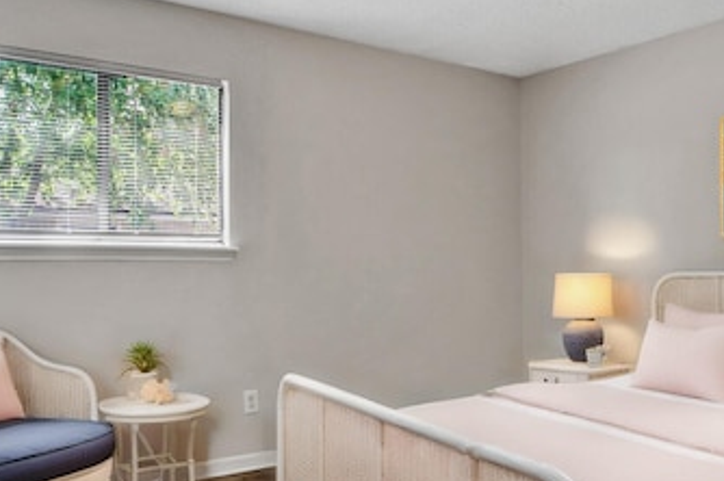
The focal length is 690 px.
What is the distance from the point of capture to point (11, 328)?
11.1 feet

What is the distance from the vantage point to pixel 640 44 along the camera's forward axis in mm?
4068

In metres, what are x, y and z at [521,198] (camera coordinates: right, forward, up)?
(1.17, 4.95, 0.30)

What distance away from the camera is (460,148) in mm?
4705

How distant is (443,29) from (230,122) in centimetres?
130

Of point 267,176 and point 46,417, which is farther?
point 267,176

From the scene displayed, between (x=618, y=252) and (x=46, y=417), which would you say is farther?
(x=618, y=252)

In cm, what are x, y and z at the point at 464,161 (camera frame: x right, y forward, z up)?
(72, 472, 53)

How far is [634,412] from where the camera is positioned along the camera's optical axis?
2.57 m

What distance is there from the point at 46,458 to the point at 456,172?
2.96 m

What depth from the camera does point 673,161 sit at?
385 centimetres

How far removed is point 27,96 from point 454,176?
2.47m

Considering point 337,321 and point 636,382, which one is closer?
point 636,382

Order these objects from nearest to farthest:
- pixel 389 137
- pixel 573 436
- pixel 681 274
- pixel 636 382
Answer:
pixel 573 436
pixel 636 382
pixel 681 274
pixel 389 137

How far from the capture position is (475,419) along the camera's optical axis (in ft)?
8.50

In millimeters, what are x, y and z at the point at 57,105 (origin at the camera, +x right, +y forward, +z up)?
(-1419, 3555, 633)

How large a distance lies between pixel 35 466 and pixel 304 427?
974mm

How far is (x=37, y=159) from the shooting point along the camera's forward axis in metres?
3.50

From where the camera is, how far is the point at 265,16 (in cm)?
392

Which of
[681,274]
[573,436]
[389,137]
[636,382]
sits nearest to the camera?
[573,436]

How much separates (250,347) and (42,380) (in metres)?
1.01

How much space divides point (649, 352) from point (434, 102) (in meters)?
2.25

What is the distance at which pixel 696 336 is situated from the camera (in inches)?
116
